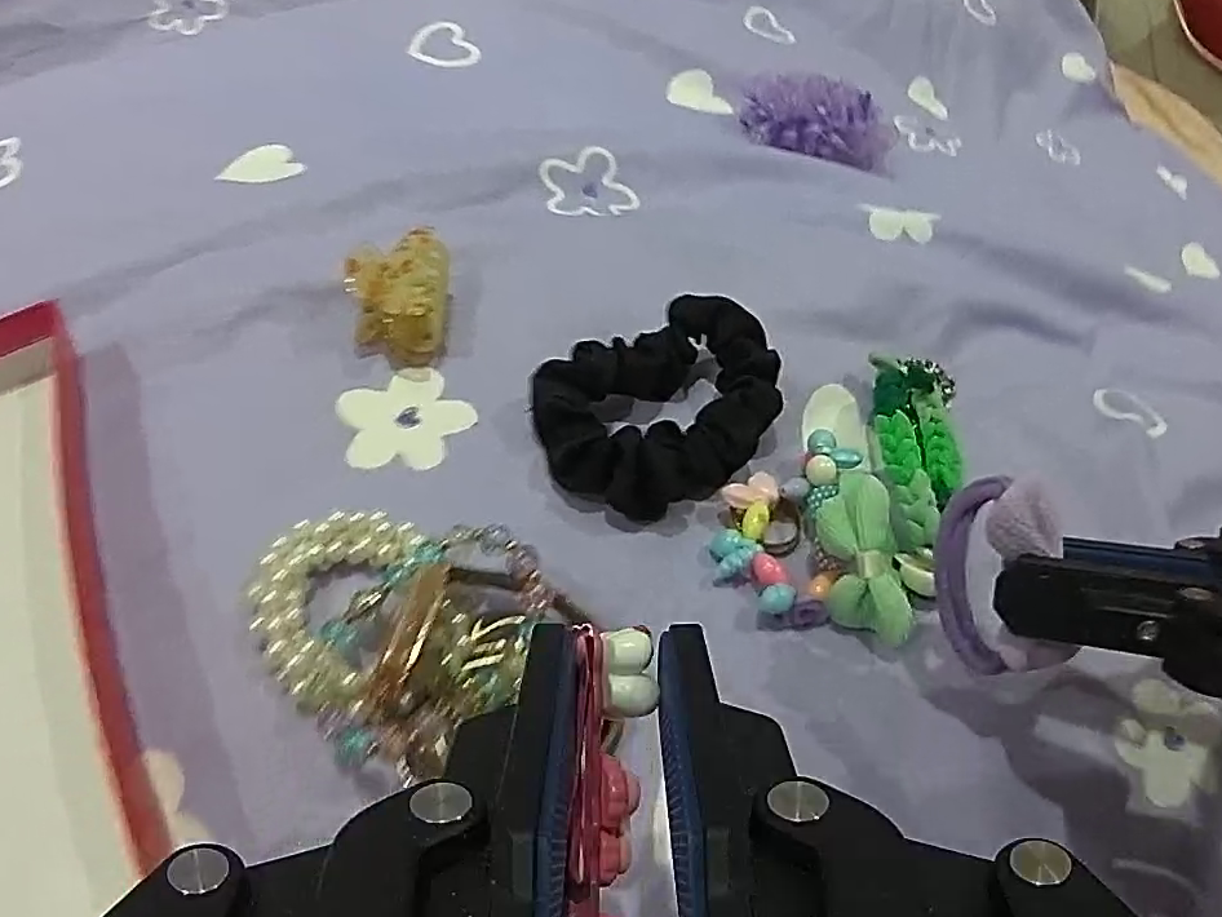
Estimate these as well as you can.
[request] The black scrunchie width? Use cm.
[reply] 5.5 centimeters
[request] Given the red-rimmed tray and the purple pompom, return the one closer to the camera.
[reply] The red-rimmed tray
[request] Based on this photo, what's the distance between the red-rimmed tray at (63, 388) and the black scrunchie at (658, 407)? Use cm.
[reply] 19.3 centimeters
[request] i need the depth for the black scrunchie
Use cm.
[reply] 25.9 centimeters
